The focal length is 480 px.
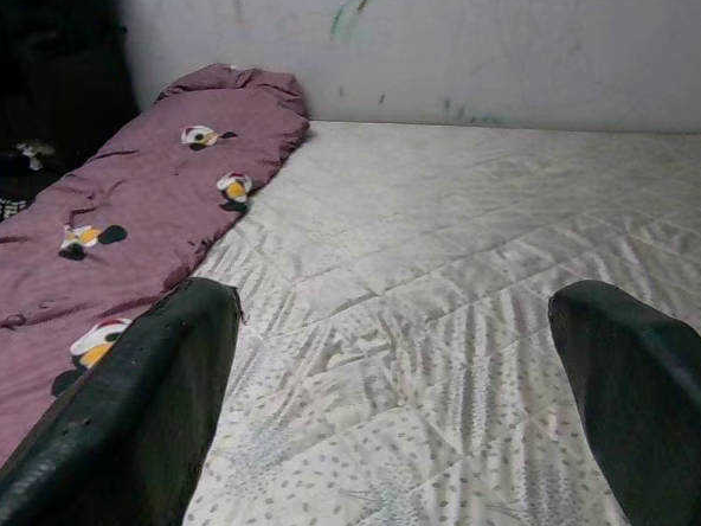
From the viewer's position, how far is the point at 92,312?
0.70 m

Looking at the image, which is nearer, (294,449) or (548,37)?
(294,449)

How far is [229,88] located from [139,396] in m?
1.43

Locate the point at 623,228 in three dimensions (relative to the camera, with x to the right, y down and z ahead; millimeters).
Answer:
(492, -63, 860)

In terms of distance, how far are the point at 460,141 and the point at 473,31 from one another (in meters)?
0.28

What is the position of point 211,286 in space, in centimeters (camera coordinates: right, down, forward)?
(-2.6, 0.4, 9.2)

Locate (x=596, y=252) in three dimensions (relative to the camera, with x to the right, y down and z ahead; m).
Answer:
(0.412, -0.017, 0.802)

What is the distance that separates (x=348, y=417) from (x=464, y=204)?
0.55 m

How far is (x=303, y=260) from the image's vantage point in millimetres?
826

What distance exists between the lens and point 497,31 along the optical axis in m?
1.21

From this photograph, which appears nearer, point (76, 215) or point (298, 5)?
point (76, 215)

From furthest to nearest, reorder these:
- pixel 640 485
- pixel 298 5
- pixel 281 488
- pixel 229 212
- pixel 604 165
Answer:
pixel 298 5, pixel 604 165, pixel 229 212, pixel 281 488, pixel 640 485

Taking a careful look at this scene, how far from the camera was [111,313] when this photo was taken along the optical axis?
697mm

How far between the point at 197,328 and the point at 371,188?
975 mm

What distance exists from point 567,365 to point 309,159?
1.13m

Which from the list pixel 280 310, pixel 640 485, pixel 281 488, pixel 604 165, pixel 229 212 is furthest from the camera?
pixel 604 165

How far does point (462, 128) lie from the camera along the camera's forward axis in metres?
1.31

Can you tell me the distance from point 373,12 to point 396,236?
716 millimetres

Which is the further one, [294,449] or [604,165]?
[604,165]

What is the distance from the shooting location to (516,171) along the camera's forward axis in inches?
42.38

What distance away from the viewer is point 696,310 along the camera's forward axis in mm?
673

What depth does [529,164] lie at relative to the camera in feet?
3.62

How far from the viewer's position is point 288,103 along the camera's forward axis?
131.1cm
